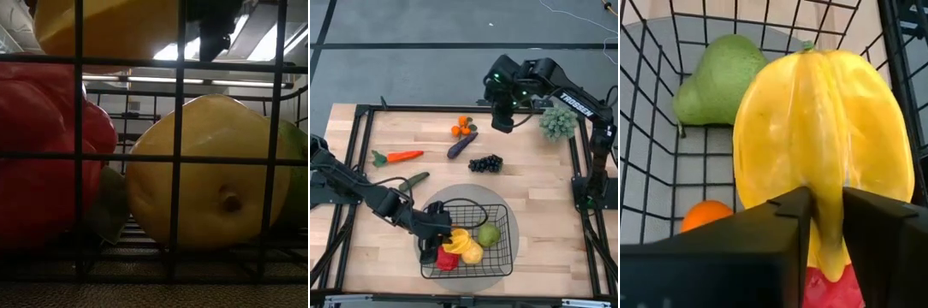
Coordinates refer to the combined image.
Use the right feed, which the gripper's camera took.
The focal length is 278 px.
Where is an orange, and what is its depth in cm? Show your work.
Pixel: (704, 215)
Opposite edges: (682, 220), (725, 205)
Size in the image = sqrt((725 - 682)**2 + (220 - 205)**2) = 46 px
Physical size ~ 3.3 cm
Depth = focal length * physical size / size in the image = 278 * 3.3 / 46 = 19.9 cm
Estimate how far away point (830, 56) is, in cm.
10.5
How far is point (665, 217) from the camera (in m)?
0.225
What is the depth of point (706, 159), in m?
0.256
